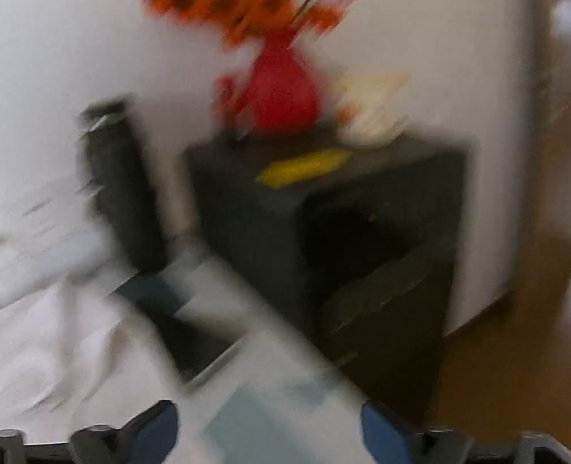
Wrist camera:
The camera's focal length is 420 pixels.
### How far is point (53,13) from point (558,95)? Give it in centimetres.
Approx. 124.4 centimetres.

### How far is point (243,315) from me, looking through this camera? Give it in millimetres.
Approx. 486 millimetres.

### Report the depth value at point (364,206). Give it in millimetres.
Approx. 466 millimetres.

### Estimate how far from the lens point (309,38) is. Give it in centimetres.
Approx. 67.9 centimetres.

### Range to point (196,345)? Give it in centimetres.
Approx. 42.8 centimetres.

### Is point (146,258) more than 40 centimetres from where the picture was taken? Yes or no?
Yes.

